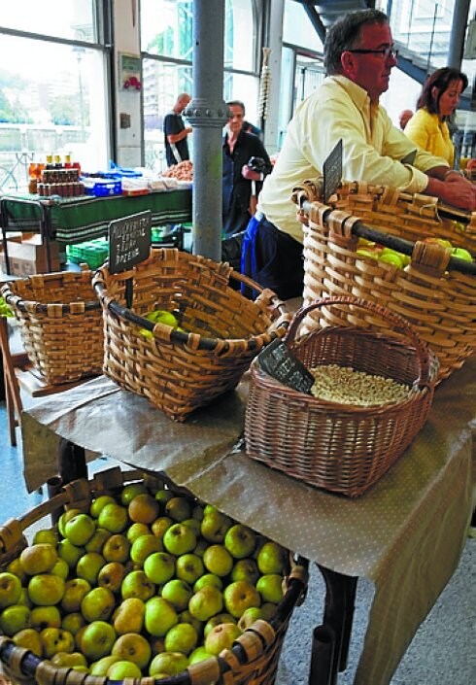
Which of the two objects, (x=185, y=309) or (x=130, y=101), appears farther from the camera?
(x=130, y=101)

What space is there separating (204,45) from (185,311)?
82 centimetres

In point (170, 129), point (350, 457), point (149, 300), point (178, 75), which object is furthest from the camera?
point (178, 75)

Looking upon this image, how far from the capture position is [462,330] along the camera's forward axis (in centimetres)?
108

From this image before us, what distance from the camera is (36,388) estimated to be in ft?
6.66

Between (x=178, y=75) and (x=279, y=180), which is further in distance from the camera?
(x=178, y=75)

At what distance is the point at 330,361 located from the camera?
1.18 metres

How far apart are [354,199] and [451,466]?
0.64 meters

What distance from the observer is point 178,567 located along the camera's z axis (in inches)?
42.0

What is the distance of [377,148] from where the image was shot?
176cm

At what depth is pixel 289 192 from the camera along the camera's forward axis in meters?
1.68

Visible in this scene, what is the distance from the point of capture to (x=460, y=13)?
6.36 metres

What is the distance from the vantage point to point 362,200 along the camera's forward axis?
1.35 meters

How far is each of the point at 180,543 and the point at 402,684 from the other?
0.84 metres

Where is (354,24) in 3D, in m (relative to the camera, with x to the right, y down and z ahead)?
(0.33, -0.90, 1.69)

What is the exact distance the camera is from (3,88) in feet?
16.9

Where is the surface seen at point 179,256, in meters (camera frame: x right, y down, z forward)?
(-0.13, -0.20, 1.35)

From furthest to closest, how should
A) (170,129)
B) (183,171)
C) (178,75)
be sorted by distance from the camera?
(178,75) > (170,129) > (183,171)

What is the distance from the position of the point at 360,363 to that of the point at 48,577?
0.69m

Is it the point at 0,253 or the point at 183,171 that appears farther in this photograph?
the point at 183,171

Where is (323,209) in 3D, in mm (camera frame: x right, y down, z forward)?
(156, -242, 1083)

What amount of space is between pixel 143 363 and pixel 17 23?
17.0 ft

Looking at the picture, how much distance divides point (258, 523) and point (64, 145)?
5.77 metres
